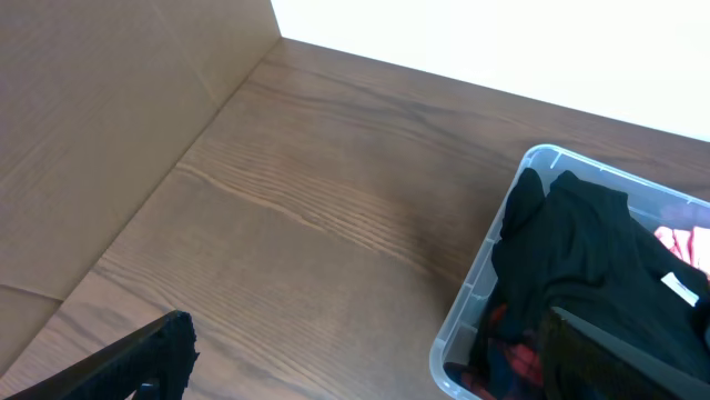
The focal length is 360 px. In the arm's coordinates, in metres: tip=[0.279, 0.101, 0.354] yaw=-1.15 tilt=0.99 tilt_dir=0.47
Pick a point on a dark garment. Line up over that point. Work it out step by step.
Dark garment: pixel (580, 261)
Where the gripper would land: (378, 391)
Gap right in the picture ≈ 0.185 m
Gap up in the picture ≈ 0.097 m
Picture right, in the arm's axes = (cos(yaw), sin(yaw)) = (cos(-1.15), sin(-1.15)) = (0.408, -0.913)
Picture up, in the arm's axes = (-sin(yaw), cos(yaw)) = (0.913, 0.408)
Move = gap right × picture right + gap up × picture up = 0.185 × (0.408, -0.913) + 0.097 × (0.913, 0.408) = (0.164, -0.129) m
New position = tip + move = (0.279, 0.101) + (0.164, -0.129) = (0.443, -0.028) m
Length of the move = √(0.164² + (-0.129)²) = 0.209 m
Lined up already (within 0.02 m)? 0.209 ≥ 0.02, so no
